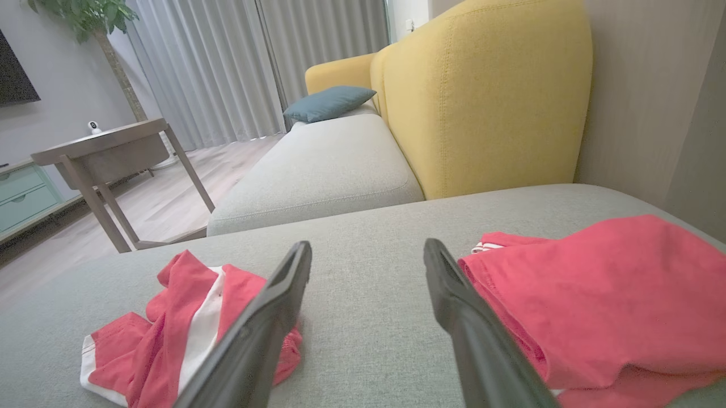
Distance from camera: which is greater, the point at 74,209 or the point at 454,77? Reply in plain English.
That would be the point at 74,209.
Give the depth of the point at 357,128 relative to the camera. Reply in plain English.
Depth: 1.215 m.
how about the point at 350,54, is it farther than 2 m from the camera
True or false?
true
